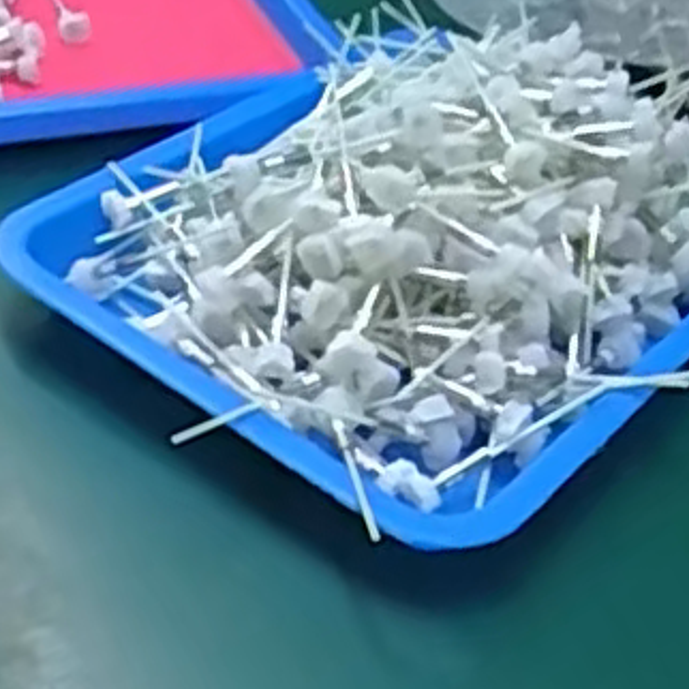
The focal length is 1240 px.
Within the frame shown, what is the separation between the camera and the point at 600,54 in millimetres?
638

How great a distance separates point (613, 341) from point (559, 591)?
0.140 m

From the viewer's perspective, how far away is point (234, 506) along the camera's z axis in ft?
1.526

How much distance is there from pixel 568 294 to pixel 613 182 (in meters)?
0.064

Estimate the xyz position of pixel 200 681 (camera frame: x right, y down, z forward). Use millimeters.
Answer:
(-48, 112, 408)

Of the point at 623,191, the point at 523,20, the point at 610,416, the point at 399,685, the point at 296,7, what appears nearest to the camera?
the point at 399,685

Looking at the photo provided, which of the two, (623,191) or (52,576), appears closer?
(52,576)

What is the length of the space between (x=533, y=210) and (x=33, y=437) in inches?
9.01

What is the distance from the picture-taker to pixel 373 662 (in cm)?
41.9

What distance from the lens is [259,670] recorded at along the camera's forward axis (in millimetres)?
415

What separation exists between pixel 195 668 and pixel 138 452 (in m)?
0.106

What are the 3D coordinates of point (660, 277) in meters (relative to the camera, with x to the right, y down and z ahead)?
(0.143, -0.030, 0.569)

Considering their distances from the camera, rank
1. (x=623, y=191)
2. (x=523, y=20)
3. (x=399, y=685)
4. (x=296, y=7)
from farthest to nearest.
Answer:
(x=296, y=7)
(x=523, y=20)
(x=623, y=191)
(x=399, y=685)

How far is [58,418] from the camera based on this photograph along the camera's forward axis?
50.3 cm

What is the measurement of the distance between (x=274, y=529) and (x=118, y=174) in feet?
0.672

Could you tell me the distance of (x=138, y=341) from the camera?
0.508 meters

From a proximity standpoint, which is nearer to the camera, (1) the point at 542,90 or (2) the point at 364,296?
(2) the point at 364,296

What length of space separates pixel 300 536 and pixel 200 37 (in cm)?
49.1

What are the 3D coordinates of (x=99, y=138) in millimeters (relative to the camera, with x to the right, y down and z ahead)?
(-127, -107, 646)

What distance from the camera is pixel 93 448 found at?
0.490 m

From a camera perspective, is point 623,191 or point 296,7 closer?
point 623,191

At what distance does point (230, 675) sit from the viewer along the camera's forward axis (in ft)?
1.352

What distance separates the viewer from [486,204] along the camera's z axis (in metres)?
0.535
